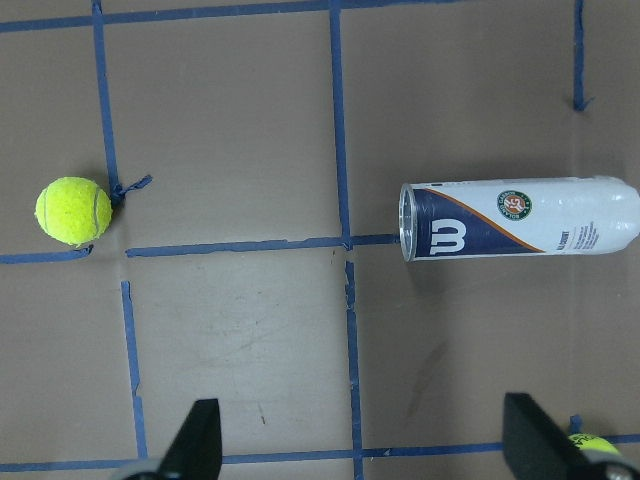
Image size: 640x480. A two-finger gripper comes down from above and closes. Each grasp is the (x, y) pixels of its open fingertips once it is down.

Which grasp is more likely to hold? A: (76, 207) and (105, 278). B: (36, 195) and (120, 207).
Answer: B

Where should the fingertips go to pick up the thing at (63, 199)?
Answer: [[71, 167], [84, 252]]

